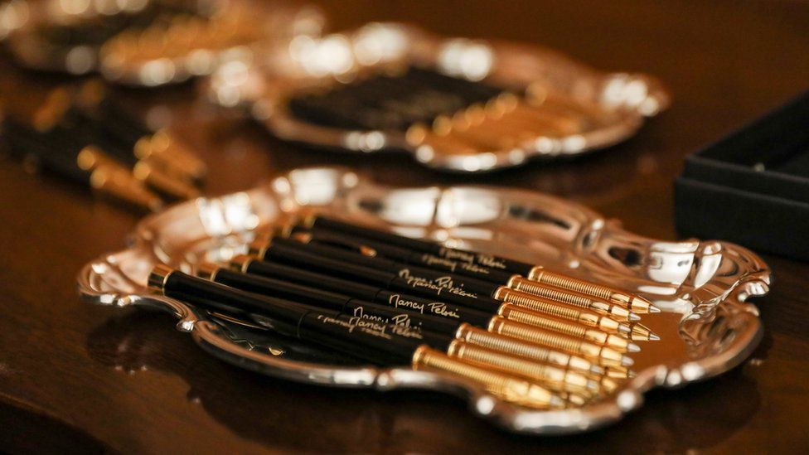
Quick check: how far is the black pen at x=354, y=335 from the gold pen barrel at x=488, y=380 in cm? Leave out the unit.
4.7
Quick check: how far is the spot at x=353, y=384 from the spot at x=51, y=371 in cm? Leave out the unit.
10.5
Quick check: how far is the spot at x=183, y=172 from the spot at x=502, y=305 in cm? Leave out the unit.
20.8
